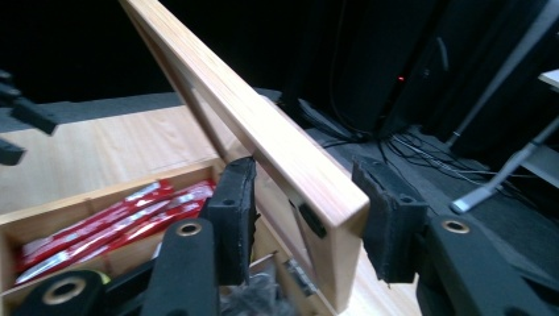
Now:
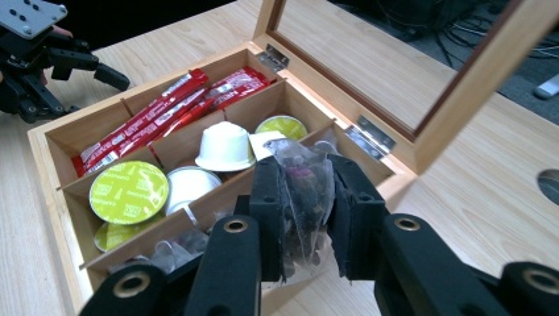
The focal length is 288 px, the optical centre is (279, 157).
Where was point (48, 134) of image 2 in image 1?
[2, 227]
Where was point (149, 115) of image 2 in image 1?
[110, 217]
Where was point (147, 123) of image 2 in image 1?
[106, 225]
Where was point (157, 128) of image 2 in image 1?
[116, 232]
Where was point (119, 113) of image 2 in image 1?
[79, 211]
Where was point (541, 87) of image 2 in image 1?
[455, 203]
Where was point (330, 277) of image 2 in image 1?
out of view
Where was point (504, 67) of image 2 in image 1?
hidden
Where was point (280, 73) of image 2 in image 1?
hidden
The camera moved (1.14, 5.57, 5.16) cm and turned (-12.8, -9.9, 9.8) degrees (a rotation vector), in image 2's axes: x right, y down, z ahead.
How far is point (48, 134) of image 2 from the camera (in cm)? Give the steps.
Same point in image 1: (2, 227)
Lens distortion: small
Without the rotation = (2, 227) rotated by (12.8, 9.9, -9.8) degrees = (101, 191)
Parallax in y = 191 - 134 = 57 px
Pixels from centre = 191 - 157 = 34 px
Depth = (focal length * move down - pixels from centre * move ahead) / parallax = (288 * 5.57 - 34 * 5.16) / 57 = (1604.16 - 175.44) / 57 = 1428.72 / 57 = 25.1 cm
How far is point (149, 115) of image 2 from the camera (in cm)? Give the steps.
Same point in image 1: (110, 217)
Lens distortion: small
Without the rotation = (110, 217) rotated by (12.8, 9.9, -9.8) degrees = (181, 171)
Parallax in y = 171 - 115 = 56 px
Pixels from centre = 171 - 157 = 14 px
Depth = (focal length * move down - pixels from centre * move ahead) / parallax = (288 * 5.57 - 14 * 5.16) / 56 = (1604.16 - 72.24) / 56 = 1531.92 / 56 = 27.4 cm
